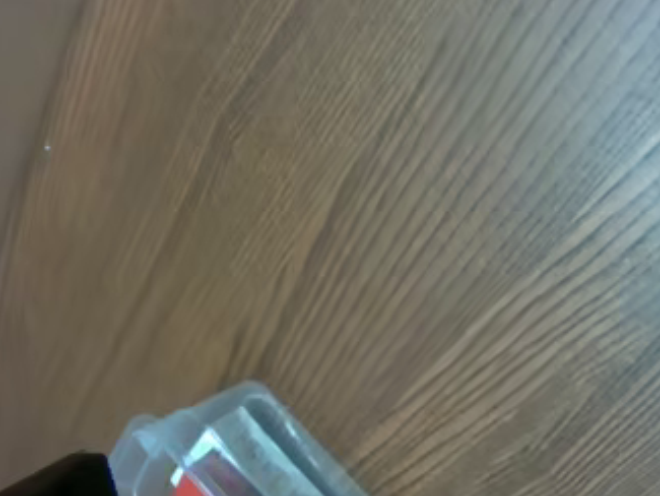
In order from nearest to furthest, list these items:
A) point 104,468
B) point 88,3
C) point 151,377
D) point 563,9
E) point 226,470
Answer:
point 104,468, point 563,9, point 226,470, point 88,3, point 151,377

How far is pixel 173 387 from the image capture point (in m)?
0.56

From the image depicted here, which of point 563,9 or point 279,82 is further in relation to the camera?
point 279,82

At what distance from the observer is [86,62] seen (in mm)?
532

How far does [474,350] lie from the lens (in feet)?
1.27

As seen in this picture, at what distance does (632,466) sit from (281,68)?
315mm

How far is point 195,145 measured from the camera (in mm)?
483

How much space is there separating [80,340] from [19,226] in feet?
0.39

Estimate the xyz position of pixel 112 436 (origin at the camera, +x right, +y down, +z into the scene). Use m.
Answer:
(-0.194, 0.171, 0.629)

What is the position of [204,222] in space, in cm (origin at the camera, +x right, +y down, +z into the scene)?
(-8.9, -1.8, 49.6)

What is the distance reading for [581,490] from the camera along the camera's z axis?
14.35 inches

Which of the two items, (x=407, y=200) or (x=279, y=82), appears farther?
(x=279, y=82)

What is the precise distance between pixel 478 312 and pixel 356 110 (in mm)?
140

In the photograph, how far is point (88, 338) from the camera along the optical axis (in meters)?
0.61

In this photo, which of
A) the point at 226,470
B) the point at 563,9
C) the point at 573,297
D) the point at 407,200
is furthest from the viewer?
the point at 226,470

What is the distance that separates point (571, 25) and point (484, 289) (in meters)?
0.15

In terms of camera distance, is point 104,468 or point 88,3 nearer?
point 104,468

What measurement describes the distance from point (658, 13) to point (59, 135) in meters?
0.47

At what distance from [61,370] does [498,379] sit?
44.2 cm

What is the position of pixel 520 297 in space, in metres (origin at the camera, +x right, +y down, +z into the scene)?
(0.108, 0.028, 0.361)

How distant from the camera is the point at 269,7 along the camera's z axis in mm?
418

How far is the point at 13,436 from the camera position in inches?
28.99

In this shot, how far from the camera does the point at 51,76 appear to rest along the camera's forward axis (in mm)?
557
